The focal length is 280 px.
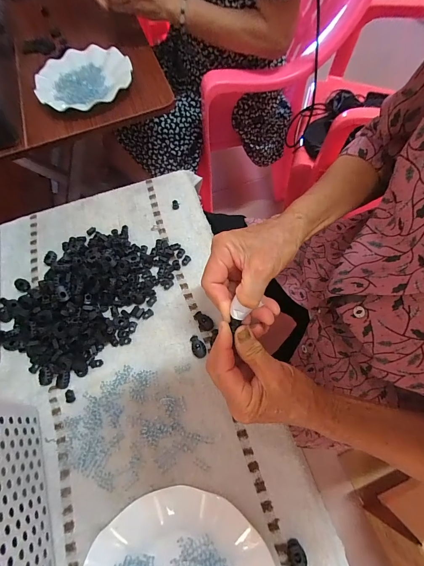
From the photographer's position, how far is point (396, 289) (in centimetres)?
28.0

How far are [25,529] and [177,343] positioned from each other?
0.225 metres

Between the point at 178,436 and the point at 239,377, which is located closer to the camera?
the point at 239,377

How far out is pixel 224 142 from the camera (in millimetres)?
774

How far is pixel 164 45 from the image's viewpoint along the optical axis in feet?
2.405

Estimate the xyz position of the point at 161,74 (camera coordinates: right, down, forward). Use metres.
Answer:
(-0.101, -0.421, 0.571)

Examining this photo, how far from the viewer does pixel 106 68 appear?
560mm

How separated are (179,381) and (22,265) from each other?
0.308m

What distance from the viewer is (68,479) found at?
0.317m

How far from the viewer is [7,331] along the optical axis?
0.387 metres

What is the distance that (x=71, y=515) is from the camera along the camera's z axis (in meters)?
0.303

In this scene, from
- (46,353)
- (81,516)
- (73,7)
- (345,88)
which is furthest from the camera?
(345,88)

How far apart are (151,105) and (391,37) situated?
50.47 inches

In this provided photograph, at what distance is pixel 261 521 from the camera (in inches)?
11.39

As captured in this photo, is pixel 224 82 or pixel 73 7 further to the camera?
pixel 73 7

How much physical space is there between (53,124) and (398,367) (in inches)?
25.89

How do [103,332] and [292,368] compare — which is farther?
[103,332]

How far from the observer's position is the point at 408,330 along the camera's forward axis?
0.289 metres

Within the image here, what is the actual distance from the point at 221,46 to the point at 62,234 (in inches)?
20.19

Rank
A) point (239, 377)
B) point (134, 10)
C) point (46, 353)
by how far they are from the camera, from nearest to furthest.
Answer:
point (239, 377) < point (46, 353) < point (134, 10)

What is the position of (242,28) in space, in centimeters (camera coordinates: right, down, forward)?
(5.8, -48.8, 54.2)

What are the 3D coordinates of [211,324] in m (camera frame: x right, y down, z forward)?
(-0.001, 0.055, 0.373)

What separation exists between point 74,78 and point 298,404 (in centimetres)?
70.0
